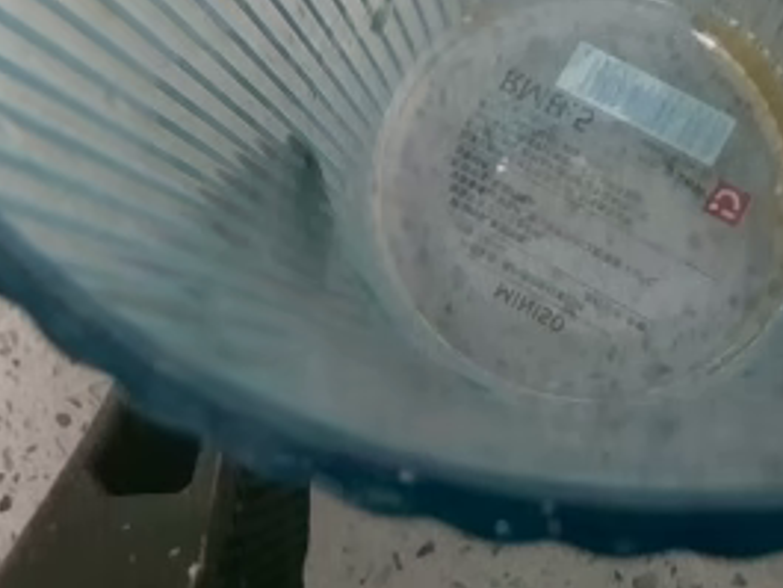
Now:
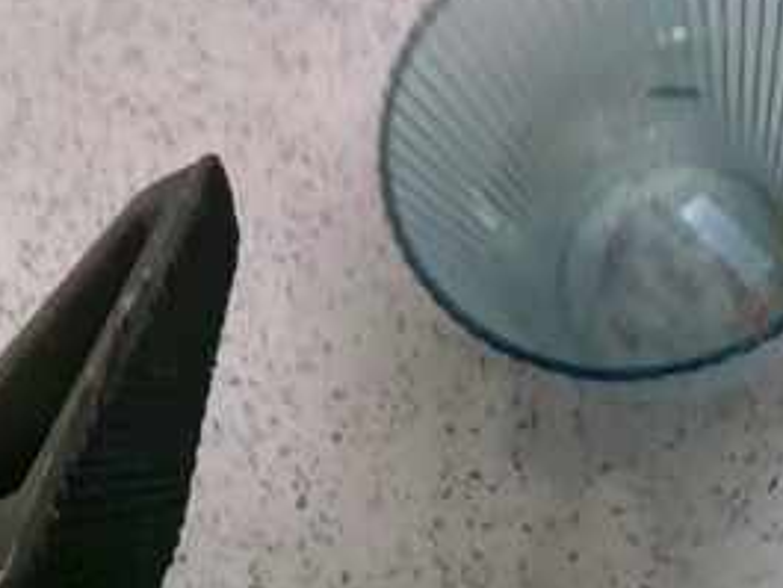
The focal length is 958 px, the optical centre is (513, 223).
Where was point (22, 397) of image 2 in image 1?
on the gripper
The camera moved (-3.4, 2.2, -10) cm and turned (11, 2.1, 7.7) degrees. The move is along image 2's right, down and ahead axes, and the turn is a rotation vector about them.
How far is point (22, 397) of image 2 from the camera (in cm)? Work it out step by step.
Same point in image 1: it moves with the camera, so can't triangulate
Depth by eye ≈ 8.4 cm
